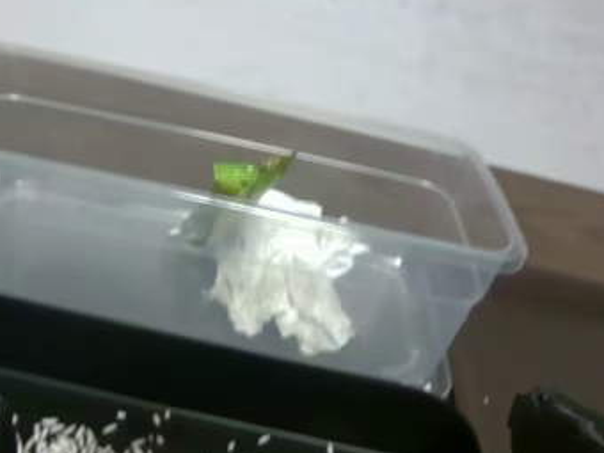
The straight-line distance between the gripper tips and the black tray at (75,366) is 21 cm.
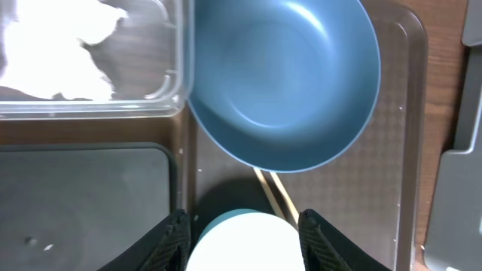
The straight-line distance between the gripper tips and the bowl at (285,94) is 20 cm.
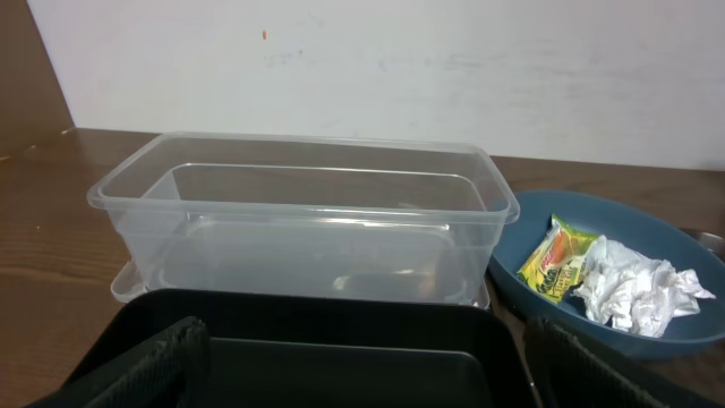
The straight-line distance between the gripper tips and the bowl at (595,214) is 39 cm.
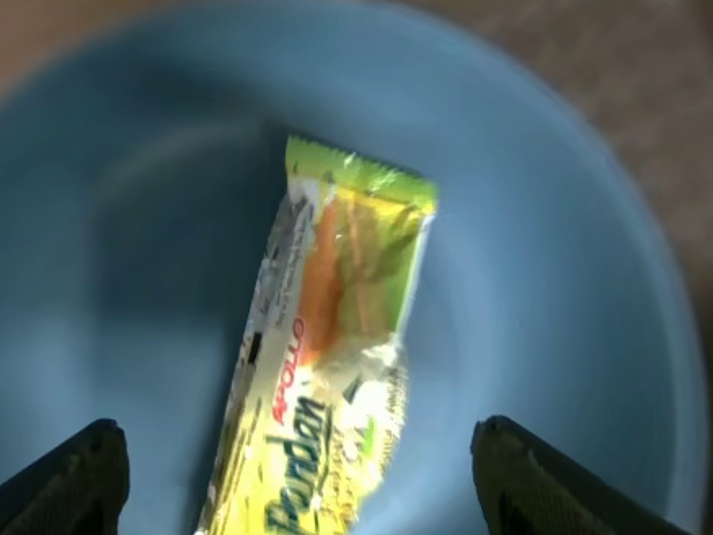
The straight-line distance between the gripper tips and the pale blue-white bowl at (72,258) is 10 cm.
